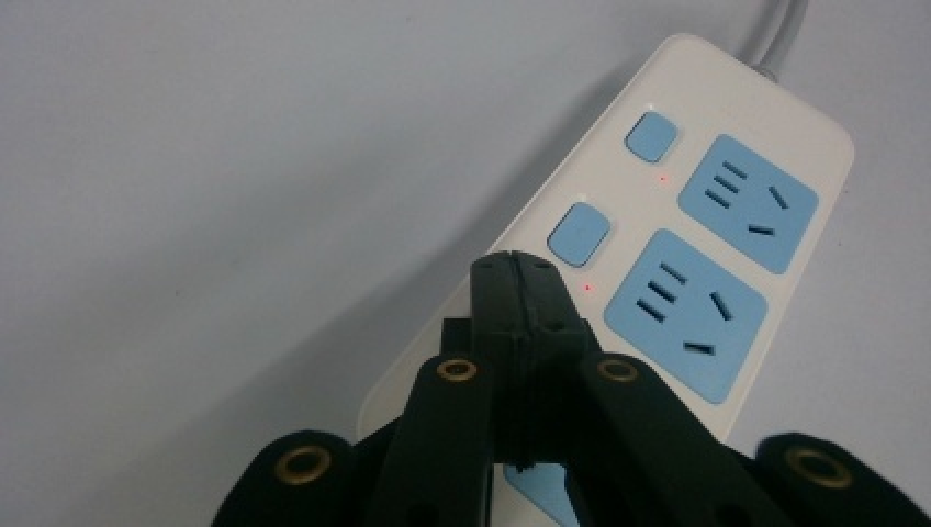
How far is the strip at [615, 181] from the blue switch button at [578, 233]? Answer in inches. 0.8
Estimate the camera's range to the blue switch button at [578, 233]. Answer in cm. 12.3
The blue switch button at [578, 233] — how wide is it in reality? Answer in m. 0.012
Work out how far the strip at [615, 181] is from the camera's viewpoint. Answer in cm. 13.1
